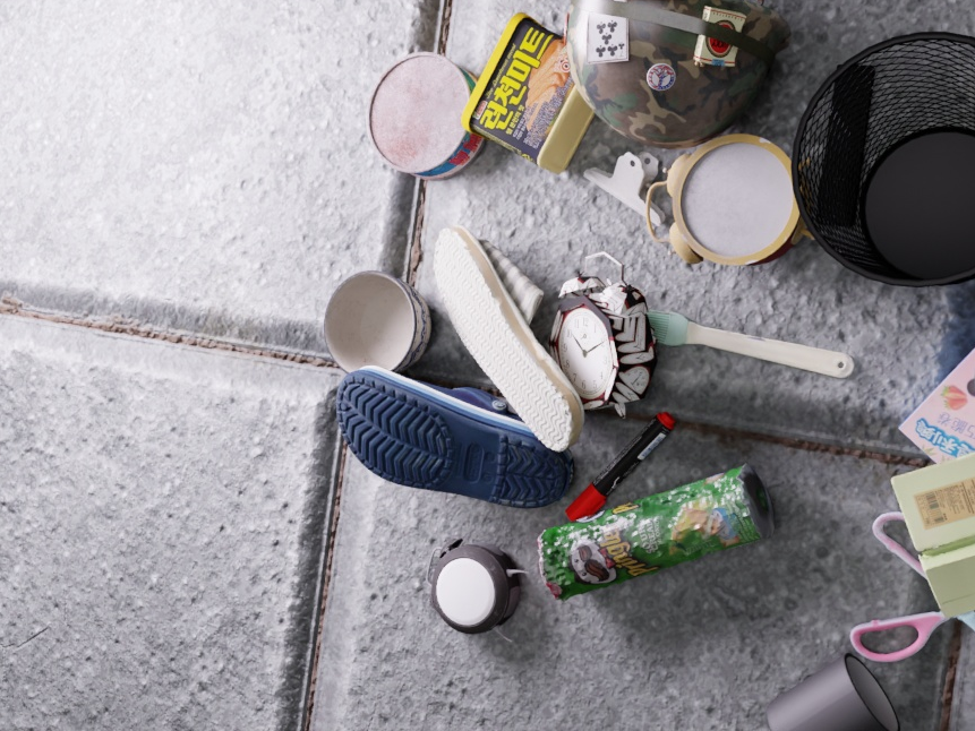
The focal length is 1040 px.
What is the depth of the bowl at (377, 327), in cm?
111.8
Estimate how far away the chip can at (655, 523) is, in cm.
98.4
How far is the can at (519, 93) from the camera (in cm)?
105.7
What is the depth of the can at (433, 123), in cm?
112.0
